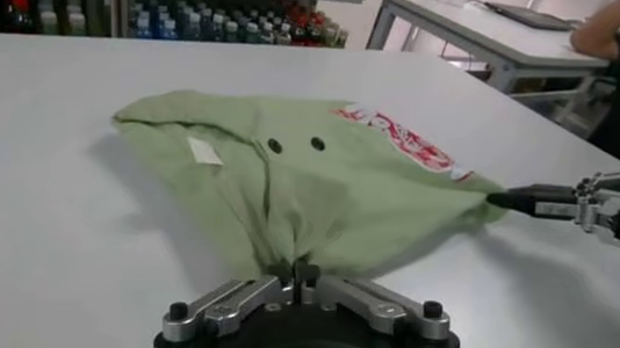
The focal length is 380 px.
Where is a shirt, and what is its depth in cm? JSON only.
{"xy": [615, 137], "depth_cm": 120.3}
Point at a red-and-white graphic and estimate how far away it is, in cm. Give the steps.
Pixel: (410, 143)
Endpoints: (348, 106), (464, 178)
Size in pixels = sqrt((464 - 348)**2 + (178 - 106)**2) = 137 px
Actual size ~ 13.9 cm
Distance = focal length * actual size / size in pixels = 380 * 13.9 / 137 = 38.6 cm
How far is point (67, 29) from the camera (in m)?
1.086
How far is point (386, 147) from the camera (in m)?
0.362
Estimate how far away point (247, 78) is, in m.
0.487
